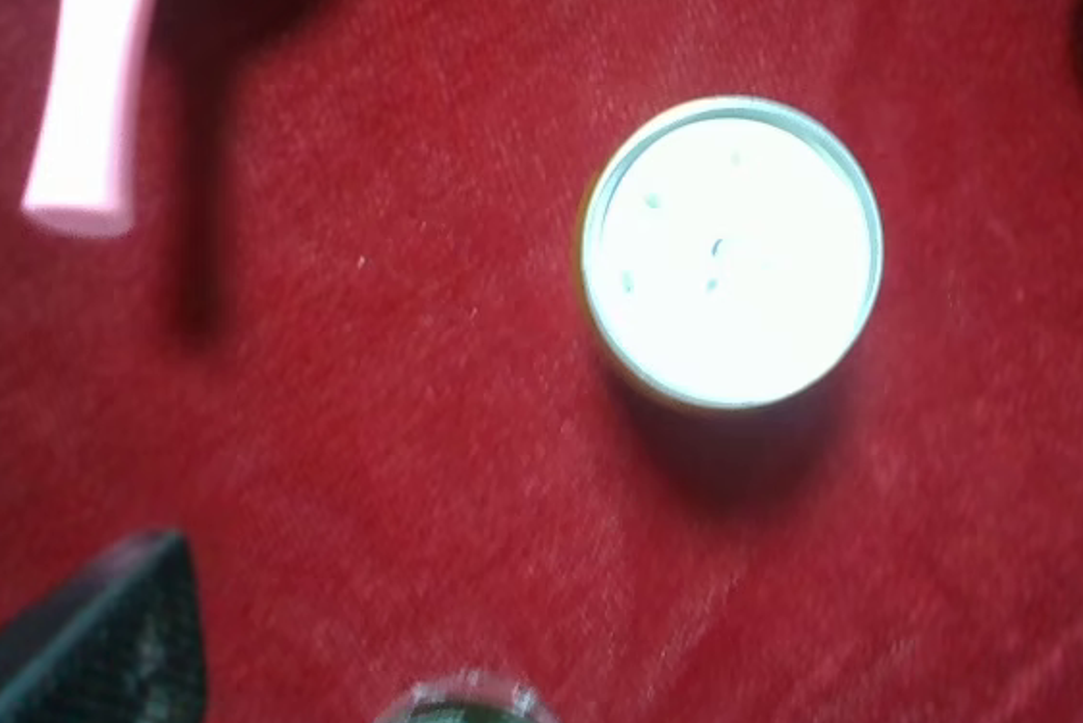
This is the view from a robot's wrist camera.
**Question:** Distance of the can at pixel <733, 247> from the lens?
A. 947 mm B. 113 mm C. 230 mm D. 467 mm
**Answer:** C. 230 mm

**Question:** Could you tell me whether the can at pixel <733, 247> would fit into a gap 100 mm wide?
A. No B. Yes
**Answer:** B. Yes

